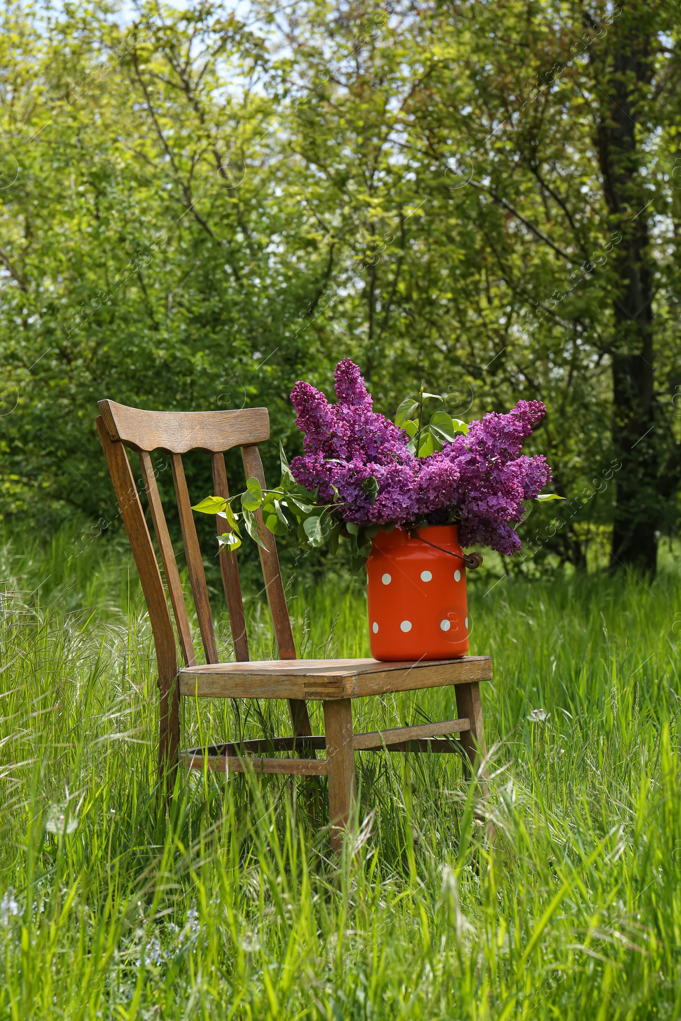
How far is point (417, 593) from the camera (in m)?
5.005
